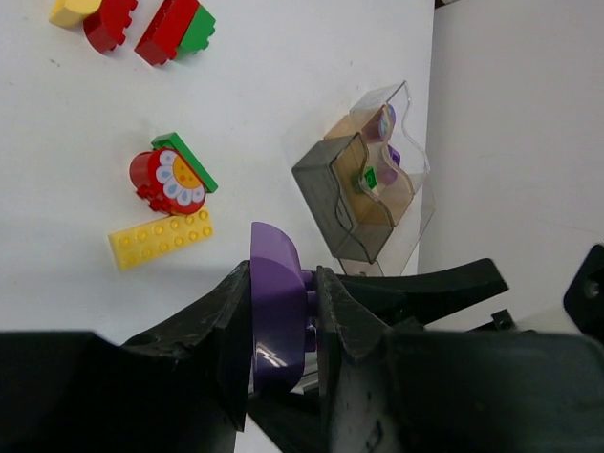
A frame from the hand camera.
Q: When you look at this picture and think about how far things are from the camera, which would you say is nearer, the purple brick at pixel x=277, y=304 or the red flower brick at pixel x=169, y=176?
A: purple brick
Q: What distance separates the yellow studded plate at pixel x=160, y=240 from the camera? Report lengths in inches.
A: 13.1
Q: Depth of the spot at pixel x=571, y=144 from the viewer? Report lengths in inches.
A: 25.8
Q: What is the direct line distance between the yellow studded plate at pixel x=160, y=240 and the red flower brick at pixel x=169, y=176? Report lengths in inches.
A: 2.3
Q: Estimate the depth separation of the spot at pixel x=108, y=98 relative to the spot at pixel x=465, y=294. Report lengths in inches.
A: 4.4
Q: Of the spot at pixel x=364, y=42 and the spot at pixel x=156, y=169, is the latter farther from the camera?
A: no
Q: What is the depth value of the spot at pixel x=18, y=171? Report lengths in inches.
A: 10.2
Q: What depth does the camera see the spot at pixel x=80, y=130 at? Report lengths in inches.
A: 11.4
